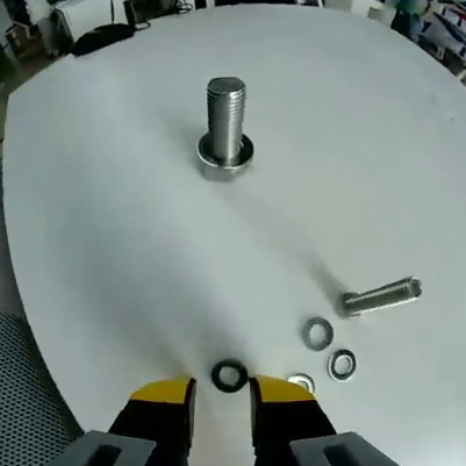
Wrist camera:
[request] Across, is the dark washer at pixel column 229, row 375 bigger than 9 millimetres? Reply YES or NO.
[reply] YES
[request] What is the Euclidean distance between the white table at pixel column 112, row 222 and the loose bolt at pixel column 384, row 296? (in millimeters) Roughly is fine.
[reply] around 155 millimetres
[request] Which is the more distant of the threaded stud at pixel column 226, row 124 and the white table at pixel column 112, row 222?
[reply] the white table
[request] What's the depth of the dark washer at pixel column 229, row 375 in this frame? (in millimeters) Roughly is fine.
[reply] around 120 millimetres
